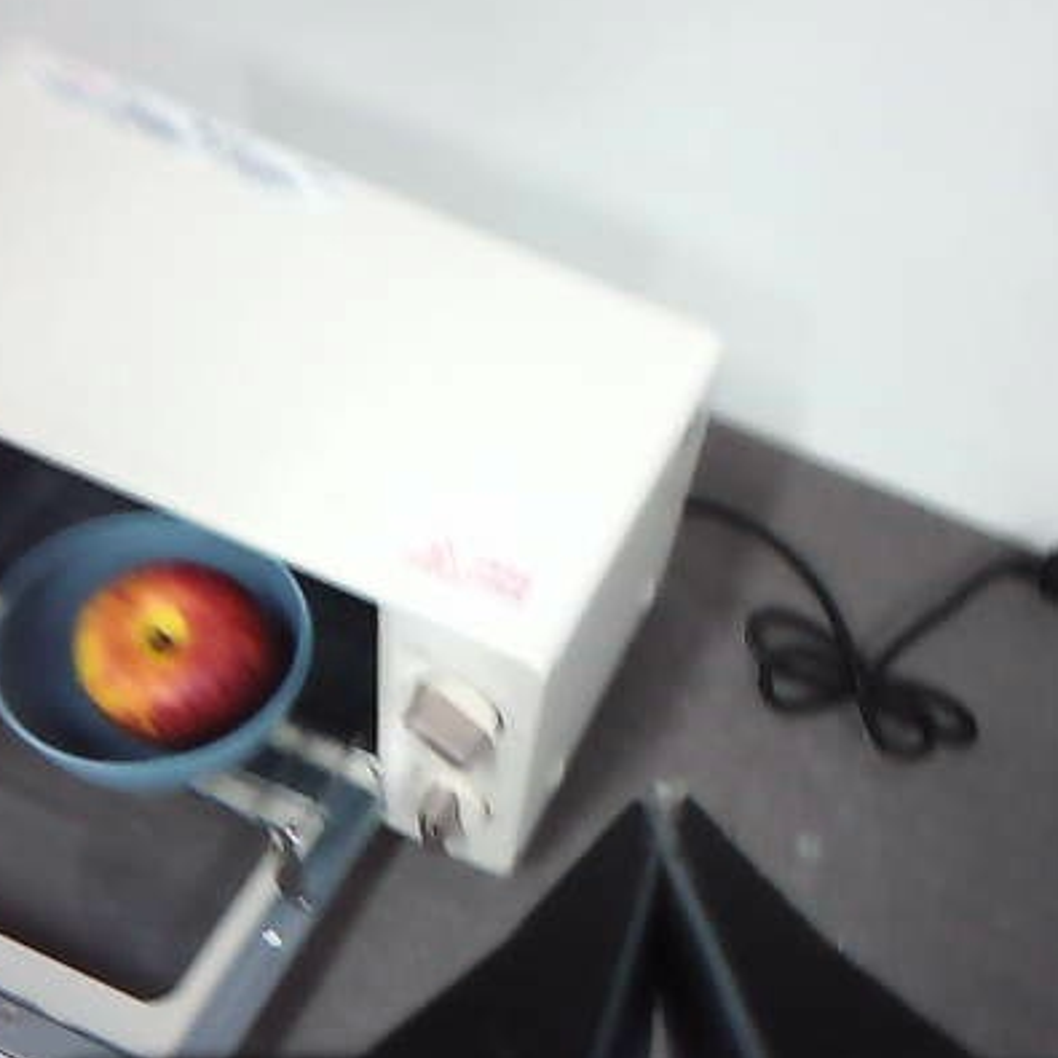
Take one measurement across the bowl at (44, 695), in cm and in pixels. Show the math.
Actual span ≈ 12.5 cm
Edge pixels: (0, 591), (288, 715)
Apparent span = sqrt((288 - 0)^2 + (715 - 591)^2) = 314 px
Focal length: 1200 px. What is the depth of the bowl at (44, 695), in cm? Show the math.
Distance from the camera = focal length * actual span / apparent span = 1200 * 12.5 / 314 = 47.8 cm
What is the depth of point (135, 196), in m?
0.51
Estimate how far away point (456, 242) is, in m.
0.54
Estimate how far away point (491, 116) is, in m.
0.70
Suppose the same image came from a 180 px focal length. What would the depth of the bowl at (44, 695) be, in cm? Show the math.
Distance from the camera = focal length * actual span / apparent span = 180 * 12.5 / 314 = 7.2 cm
